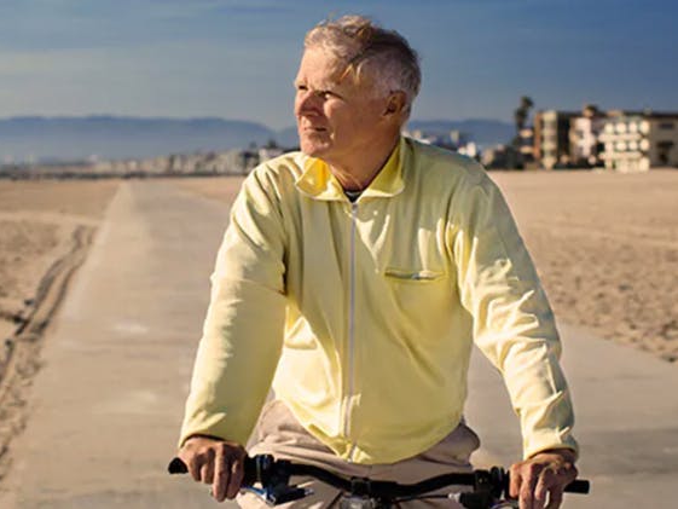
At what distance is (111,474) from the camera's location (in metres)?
6.06

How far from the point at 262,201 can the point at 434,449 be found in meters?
0.59

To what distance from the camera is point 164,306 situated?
1261 cm

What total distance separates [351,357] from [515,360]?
327 mm

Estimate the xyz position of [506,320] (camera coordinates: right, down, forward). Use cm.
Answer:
(30, 12, 234)

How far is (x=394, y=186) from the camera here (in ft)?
8.04

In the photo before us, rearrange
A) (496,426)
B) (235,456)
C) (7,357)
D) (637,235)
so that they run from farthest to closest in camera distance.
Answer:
(637,235)
(7,357)
(496,426)
(235,456)

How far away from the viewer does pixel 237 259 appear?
8.02 feet

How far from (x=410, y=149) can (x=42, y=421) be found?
5.32 m

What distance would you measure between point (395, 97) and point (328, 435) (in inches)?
26.2

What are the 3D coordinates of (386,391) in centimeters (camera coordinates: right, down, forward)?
(9, 26, 246)

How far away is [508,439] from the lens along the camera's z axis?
662cm

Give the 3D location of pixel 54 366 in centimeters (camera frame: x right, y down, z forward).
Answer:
(-204, 81, 933)

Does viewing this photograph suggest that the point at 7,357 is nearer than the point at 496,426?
No

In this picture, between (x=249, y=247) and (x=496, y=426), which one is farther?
(x=496, y=426)

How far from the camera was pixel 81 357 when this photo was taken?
9.68 meters

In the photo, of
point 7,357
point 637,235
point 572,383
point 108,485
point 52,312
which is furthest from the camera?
point 637,235

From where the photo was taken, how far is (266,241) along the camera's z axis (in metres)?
2.44

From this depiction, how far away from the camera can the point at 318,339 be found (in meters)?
2.47

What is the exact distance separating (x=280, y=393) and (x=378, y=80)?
2.22 ft

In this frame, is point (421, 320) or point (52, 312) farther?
point (52, 312)

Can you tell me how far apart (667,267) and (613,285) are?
2845 millimetres

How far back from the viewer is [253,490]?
2373 mm
